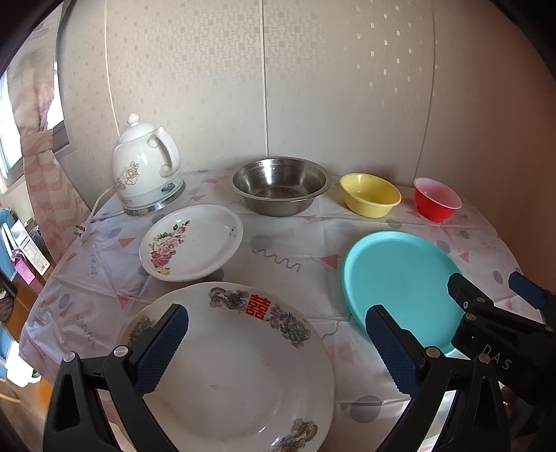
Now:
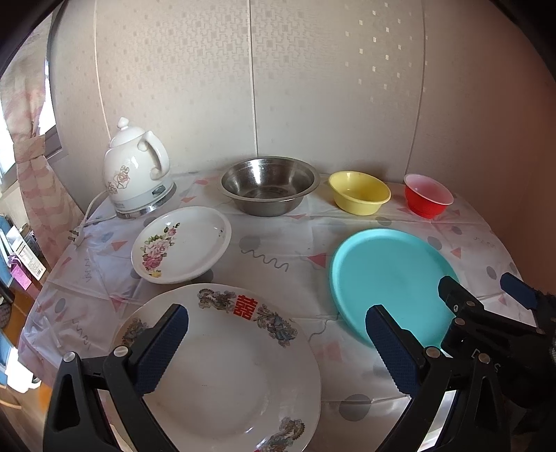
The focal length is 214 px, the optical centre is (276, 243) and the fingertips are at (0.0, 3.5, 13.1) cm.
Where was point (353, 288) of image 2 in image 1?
[364, 290]
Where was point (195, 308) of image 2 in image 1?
[205, 307]
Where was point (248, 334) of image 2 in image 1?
[260, 334]
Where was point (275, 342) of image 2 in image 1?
[287, 343]
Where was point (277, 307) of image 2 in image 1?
[291, 307]
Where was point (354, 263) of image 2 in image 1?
[365, 265]
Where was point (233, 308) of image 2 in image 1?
[245, 308]
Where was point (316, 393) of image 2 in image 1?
[329, 395]
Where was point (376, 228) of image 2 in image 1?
[386, 231]
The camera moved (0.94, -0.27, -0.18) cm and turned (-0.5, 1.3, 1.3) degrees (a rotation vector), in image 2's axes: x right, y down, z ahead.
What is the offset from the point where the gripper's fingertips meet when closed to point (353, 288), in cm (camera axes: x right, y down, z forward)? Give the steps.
Match in image 1: (364, 290)
Lens distortion: small
With the camera's turn undone = (364, 290) rotated by (0.5, -1.3, -1.3) degrees = (359, 286)
Shift in x = 359 − 353 = 6 px, too small to triangulate
Depth by eye ≈ 24.3 cm
Right of the camera ≈ 9.3 cm
Down from the camera ≈ 5.5 cm
Offset = (right, down, depth) − fingertips = (9.3, 5.5, 24.3) − (0.0, 3.5, 13.1) = (9.3, 2.0, 11.2) cm
Between the fingers? no
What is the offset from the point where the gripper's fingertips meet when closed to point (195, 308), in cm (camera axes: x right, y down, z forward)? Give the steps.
Match in image 1: (205, 307)
Lens distortion: small
With the camera's turn undone = (205, 307) rotated by (0.5, -1.3, -1.3) degrees = (201, 307)
Shift in x = 201 − 195 = 6 px, too small to triangulate
Depth by eye ≈ 20.0 cm
Right of the camera ≈ -8.3 cm
Down from the camera ≈ 6.7 cm
Offset = (right, down, depth) − fingertips = (-8.3, 6.7, 20.0) − (0.0, 3.5, 13.1) = (-8.3, 3.2, 6.9) cm
Between the fingers? no
